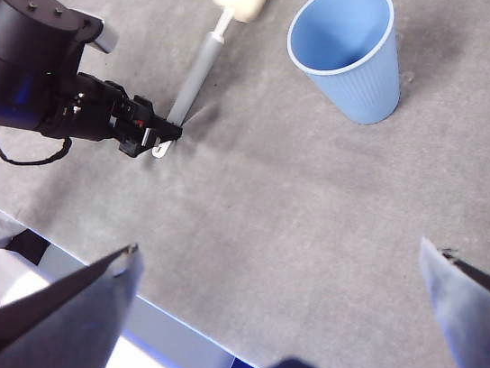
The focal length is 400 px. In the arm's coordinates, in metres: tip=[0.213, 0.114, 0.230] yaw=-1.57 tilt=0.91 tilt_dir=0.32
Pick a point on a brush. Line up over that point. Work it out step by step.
Brush: pixel (196, 73)
Spot straight below the gripper: (389, 331)
Gap right in the picture ≈ -0.187 m
Gap up in the picture ≈ 0.291 m
Picture right, in the arm's axes = (cos(yaw), sin(yaw)) = (cos(-1.57), sin(-1.57)) = (0.001, -1.000)
Picture up, in the arm's axes = (-sin(yaw), cos(yaw)) = (1.000, 0.001)
Move = gap right · picture right + gap up · picture up = -0.187 · (0.001, -1.000) + 0.291 · (1.000, 0.001) = (0.291, 0.187) m
Goal = tip + move = (0.213, 0.114) + (0.291, 0.187) = (0.504, 0.301) m
Distance to move = √(0.291² + 0.187²) = 0.346 m
Lined up already (within 0.02 m)? 0.346 ≥ 0.02, so no
